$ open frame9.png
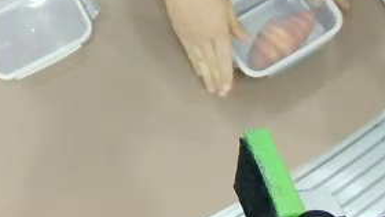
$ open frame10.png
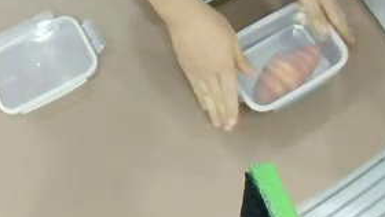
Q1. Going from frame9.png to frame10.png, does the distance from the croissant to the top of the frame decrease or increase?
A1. increase

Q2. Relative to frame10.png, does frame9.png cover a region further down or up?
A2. down

